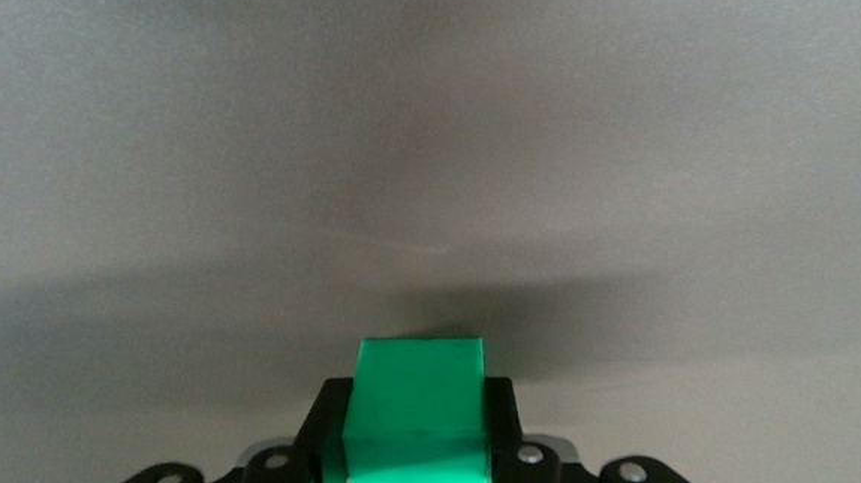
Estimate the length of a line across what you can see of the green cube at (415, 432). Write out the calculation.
Real size ≈ 3.3 cm
Endpoints: (343, 432), (484, 432)
Size in pixels = 484 - 343 = 141 px
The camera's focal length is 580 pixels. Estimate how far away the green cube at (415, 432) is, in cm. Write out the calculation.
Distance = focal length · real size / size in pixels = 580 · 3.3 / 141 = 13.6 cm
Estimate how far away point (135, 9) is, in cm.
12.6
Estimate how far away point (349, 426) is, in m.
0.14
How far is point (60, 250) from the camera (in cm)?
15.4
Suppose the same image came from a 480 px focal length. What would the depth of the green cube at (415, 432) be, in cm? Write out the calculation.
Distance = focal length · real size / size in pixels = 480 · 3.3 / 141 = 11.2 cm
